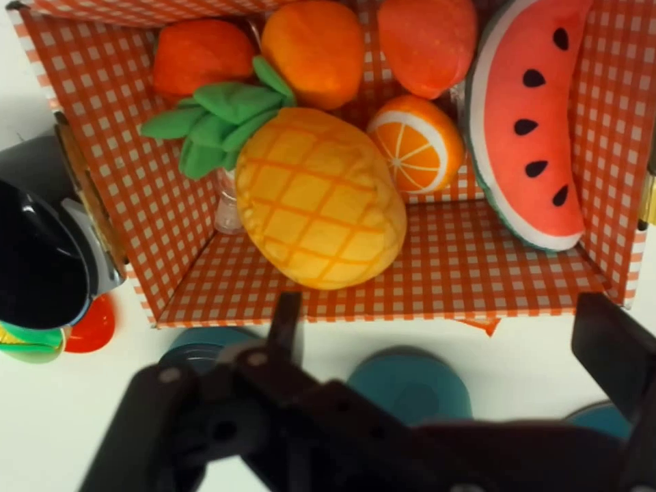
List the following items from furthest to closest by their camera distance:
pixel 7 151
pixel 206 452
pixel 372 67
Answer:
pixel 7 151 → pixel 372 67 → pixel 206 452

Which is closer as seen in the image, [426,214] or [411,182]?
[411,182]

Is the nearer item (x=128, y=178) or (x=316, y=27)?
(x=316, y=27)

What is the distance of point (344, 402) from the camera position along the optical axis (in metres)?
0.093

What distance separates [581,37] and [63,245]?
0.372 m

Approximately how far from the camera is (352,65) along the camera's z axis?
260 mm

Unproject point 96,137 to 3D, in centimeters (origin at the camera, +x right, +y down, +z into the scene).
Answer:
(-11.6, -5.5, 25.5)

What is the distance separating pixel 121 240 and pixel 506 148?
0.671 feet

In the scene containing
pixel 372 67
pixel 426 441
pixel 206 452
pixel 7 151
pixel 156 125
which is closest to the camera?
pixel 426 441

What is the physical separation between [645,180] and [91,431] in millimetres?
566

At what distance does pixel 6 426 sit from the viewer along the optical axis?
0.565m

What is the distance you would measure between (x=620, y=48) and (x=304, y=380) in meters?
0.203

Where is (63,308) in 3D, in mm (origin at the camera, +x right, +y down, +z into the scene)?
(-183, 44, 353)

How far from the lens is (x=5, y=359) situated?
0.504 m

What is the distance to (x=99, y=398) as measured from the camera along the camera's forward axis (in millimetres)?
517

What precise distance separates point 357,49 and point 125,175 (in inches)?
5.53

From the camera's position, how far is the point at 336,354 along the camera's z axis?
0.438 meters

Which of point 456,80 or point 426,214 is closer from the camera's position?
point 456,80

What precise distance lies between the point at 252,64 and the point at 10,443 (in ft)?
1.828

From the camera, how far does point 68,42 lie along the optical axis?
0.239 meters

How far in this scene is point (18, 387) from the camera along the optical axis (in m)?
0.526

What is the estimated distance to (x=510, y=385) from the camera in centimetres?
43.1

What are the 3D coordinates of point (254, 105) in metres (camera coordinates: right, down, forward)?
(-0.037, -0.071, 0.256)
